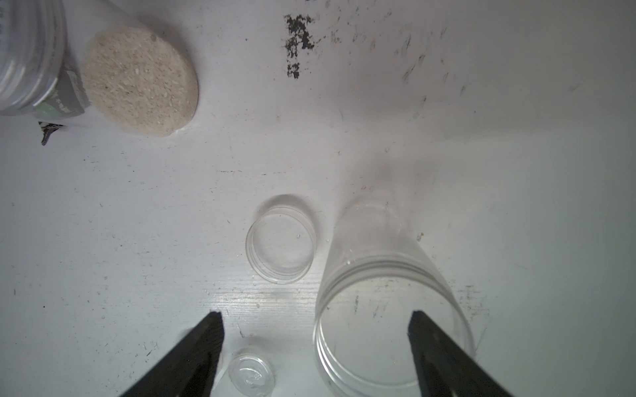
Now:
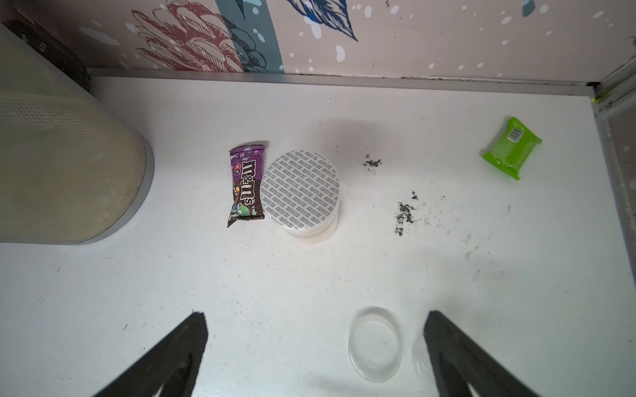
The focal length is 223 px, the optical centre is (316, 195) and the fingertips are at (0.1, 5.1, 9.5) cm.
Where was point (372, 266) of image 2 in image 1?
[264, 139]
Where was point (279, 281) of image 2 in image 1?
[150, 196]
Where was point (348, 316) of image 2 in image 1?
[247, 216]
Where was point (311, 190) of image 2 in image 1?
out of view
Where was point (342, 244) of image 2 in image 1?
[214, 121]
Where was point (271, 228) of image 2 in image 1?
[112, 128]
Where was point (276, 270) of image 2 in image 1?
[142, 184]
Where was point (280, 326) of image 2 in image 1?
[171, 249]
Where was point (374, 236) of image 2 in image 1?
[258, 90]
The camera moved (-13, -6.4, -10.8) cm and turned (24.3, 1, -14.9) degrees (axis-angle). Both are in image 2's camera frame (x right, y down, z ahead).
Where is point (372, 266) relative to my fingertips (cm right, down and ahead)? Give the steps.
Same point in image 1: (264, 139)
Lens distortion: small
With the camera's turn undone = (264, 139) rotated by (-24.3, -1, 14.9) degrees = (265, 222)
Disparity in x = 265 − 372 = -107 px
Pixels from centre = 265 − 316 = -51 px
Depth = (focal length × move right − pixels from centre × move ahead) / disparity = (223 × (-13) − (-51) × (-10.8)) / (-107) = (-2899 − 550.8) / (-107) = -3449.8 / (-107) = 32.2 cm
Right of the camera ≈ 8.2 cm
Down from the camera ≈ 9.5 cm
Offset = (right, down, depth) − fingertips = (8.2, 9.5, 32.2) − (0.1, 5.1, 9.5) = (8.1, 4.4, 22.7) cm
Between the fingers? no
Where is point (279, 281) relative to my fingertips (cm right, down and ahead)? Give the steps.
Same point in image 1: (150, 196)
Lens distortion: small
With the camera's turn undone = (150, 196) rotated by (-24.3, -1, 14.9) degrees = (128, 247)
Disparity in x = 128 − 279 = -151 px
Pixels from centre = 128 − 316 = -188 px
Depth = (focal length × move right − pixels from centre × move ahead) / disparity = (223 × (-13) − (-188) × (-10.8)) / (-151) = (-2899 − 2030.4) / (-151) = -4929.4 / (-151) = 32.6 cm
Right of the camera ≈ -5.3 cm
Down from the camera ≈ 11.6 cm
Offset = (right, down, depth) − fingertips = (-5.3, 11.6, 32.6) − (0.1, 5.1, 9.5) = (-5.4, 6.5, 23.1) cm
Between the fingers? no
